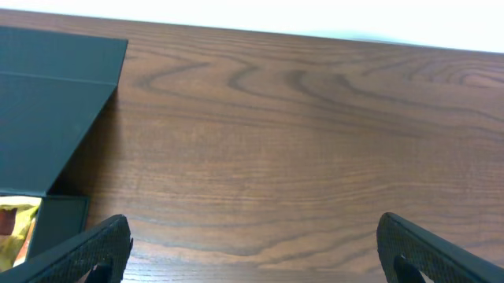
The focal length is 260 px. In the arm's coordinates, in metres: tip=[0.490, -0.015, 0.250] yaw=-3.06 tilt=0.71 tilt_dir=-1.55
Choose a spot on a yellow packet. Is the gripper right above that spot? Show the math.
Yellow packet: pixel (18, 207)
Going straight down, the gripper lands at: (239, 219)
Offset right in the picture ≈ -0.265 m
Offset up in the picture ≈ 0.012 m
Picture right, in the arm's axes = (cos(yaw), sin(yaw)) = (cos(-3.06), sin(-3.06)) = (-0.997, -0.082)
Picture up, in the arm's axes = (-sin(yaw), cos(yaw)) = (0.082, -0.997)
Move = offset right × picture right + offset up × picture up = -0.265 × (-0.997, -0.082) + 0.012 × (0.082, -0.997) = (0.265, 0.010) m
Goal = tip + move = (0.490, -0.015) + (0.265, 0.010) = (0.755, -0.005) m
Length of the move = √(0.265² + 0.010²) = 0.265 m
Lined up (within 0.02 m)? 0.265 ≥ 0.02, so no
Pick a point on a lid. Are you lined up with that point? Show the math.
Lid: pixel (60, 67)
Going straight down, the gripper lands at: (239, 219)
Offset right in the picture ≈ -0.273 m
Offset up in the picture ≈ 0.216 m
Picture right, in the arm's axes = (cos(yaw), sin(yaw)) = (cos(-3.06), sin(-3.06)) = (-0.997, -0.082)
Picture up, in the arm's axes = (-sin(yaw), cos(yaw)) = (0.082, -0.997)
Move = offset right × picture right + offset up × picture up = -0.273 × (-0.997, -0.082) + 0.216 × (0.082, -0.997) = (0.290, -0.193) m
Goal = tip + move = (0.490, -0.015) + (0.290, -0.193) = (0.780, -0.208) m
Length of the move = √(0.290² + (-0.193)²) = 0.348 m
Lined up (within 0.02 m)? 0.348 ≥ 0.02, so no
